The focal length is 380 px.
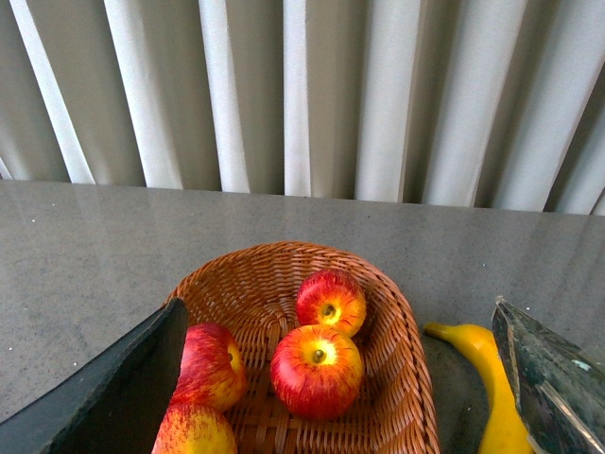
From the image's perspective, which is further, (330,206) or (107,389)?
(330,206)

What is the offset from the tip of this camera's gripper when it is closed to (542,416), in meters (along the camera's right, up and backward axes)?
(0.042, -0.018, 0.022)

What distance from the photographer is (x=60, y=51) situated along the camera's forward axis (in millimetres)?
577

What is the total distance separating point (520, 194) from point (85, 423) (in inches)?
28.97

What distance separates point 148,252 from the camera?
54.5cm

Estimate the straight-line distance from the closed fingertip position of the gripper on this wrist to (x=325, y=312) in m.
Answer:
0.246

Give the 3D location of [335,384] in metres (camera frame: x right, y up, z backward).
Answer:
(0.025, -0.114, -0.284)

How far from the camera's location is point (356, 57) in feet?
1.932

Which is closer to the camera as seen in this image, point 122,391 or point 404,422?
point 122,391

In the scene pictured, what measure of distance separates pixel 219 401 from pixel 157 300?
220 mm

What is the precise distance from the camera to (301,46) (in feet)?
1.779

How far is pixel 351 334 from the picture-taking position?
345mm

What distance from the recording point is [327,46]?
0.555 m

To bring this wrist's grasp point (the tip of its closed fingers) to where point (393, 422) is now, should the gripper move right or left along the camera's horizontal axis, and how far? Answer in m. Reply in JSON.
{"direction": "right", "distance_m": 0.061}

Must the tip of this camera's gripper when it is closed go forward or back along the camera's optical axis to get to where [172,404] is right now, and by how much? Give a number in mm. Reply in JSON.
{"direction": "forward", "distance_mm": 163}

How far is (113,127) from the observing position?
2.236ft

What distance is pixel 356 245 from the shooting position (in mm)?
562

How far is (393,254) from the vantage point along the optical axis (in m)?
0.544

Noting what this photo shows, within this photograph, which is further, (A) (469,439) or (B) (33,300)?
(B) (33,300)

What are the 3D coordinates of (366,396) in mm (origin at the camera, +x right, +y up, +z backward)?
(56, -142, -326)

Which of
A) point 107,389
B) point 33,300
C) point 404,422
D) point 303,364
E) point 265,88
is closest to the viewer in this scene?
point 107,389

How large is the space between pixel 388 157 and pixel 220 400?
491 millimetres

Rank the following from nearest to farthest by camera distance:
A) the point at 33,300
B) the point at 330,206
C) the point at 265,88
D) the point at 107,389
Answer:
the point at 107,389, the point at 33,300, the point at 265,88, the point at 330,206

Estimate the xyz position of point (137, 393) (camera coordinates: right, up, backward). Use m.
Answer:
(-0.033, -0.032, -0.075)

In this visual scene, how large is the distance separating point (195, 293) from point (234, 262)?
5.6 centimetres

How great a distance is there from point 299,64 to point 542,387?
559 mm

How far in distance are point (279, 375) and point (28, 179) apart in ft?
2.410
